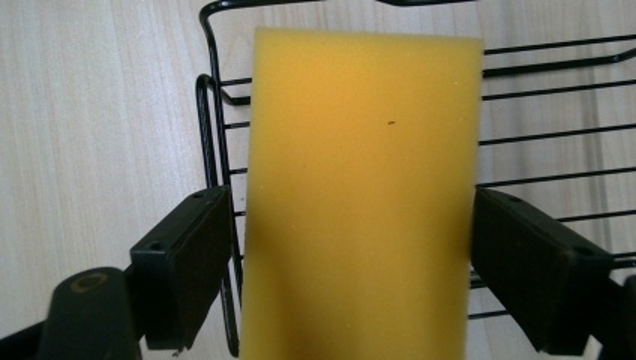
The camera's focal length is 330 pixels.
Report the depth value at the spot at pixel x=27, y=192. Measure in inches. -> 6.5
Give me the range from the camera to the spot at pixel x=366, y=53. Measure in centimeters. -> 9.7
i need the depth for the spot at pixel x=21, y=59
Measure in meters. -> 0.163
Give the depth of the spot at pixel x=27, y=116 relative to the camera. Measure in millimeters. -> 164
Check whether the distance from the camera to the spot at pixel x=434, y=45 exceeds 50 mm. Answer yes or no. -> yes
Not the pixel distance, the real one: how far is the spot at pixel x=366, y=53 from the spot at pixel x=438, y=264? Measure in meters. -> 0.069
